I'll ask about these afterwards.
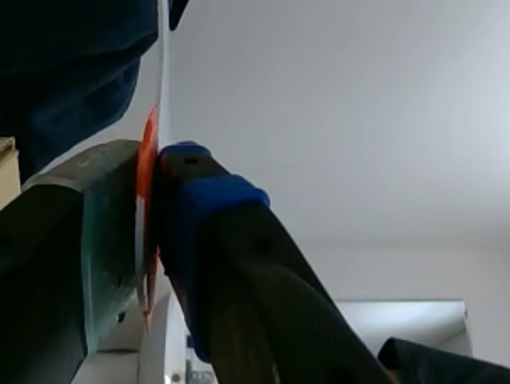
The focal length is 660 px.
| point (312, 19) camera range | 1.36 metres |
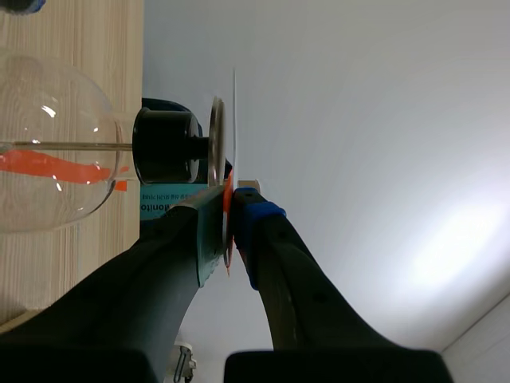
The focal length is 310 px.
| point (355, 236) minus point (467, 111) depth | 0.39 metres |
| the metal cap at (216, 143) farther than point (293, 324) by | 0.08 metres |
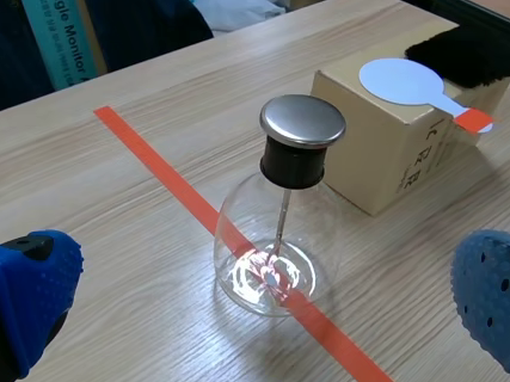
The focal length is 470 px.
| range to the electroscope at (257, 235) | 0.31 metres |
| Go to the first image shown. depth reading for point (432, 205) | 2.21 metres |
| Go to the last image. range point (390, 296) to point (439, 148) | 0.15 metres |
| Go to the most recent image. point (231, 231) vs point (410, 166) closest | point (231, 231) |
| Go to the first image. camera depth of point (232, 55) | 1.48 metres |
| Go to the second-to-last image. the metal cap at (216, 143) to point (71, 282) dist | 0.26 metres |
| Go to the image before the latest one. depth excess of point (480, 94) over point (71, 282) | 0.67 metres |
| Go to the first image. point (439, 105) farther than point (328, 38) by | 0.24 metres |
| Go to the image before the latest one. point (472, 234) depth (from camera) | 1.39 metres |
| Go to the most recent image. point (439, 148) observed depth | 0.44 metres |
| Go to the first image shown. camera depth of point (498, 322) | 2.52 metres |
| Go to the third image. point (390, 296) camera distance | 0.37 metres |
